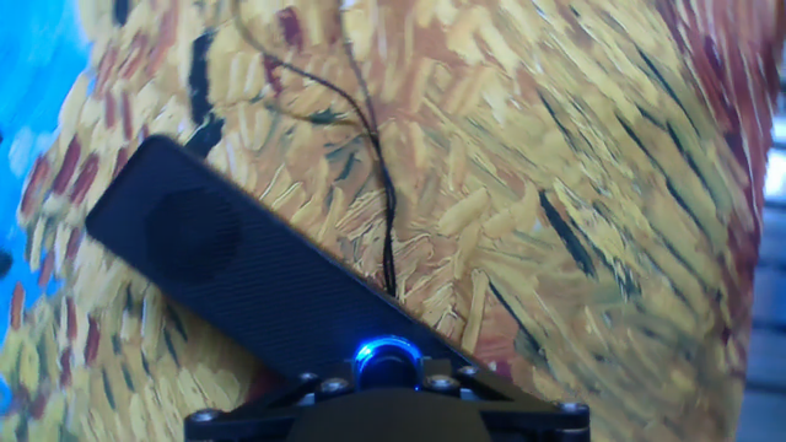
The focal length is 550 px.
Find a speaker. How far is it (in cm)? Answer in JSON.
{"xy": [236, 265], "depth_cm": 26.1}
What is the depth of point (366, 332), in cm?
26.7
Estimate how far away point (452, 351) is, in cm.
26.9
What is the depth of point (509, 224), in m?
0.337
